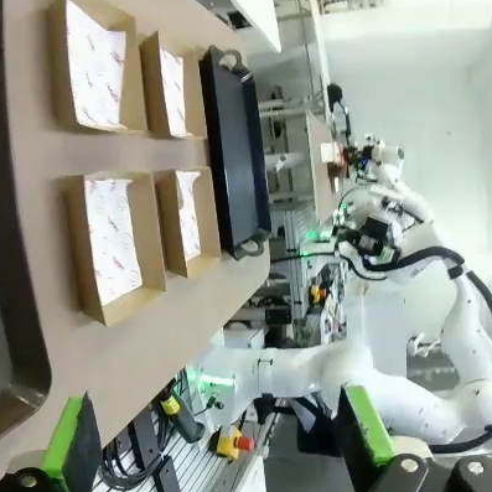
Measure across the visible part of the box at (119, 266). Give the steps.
Physical span ≈ 15.4 cm
Edges: (107, 171), (126, 318)
Apparent span = √((126 - 107)² + (318 - 171)²) = 148 px
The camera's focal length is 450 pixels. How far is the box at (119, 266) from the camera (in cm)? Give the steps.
Distance from the camera = focal length · physical span / apparent span = 450 · 15.4 / 148 = 46.8 cm
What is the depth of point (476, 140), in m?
3.787
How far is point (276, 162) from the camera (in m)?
2.792
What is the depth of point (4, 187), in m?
0.304
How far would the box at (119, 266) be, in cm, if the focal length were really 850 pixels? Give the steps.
Distance from the camera = focal length · physical span / apparent span = 850 · 15.4 / 148 = 88.4 cm
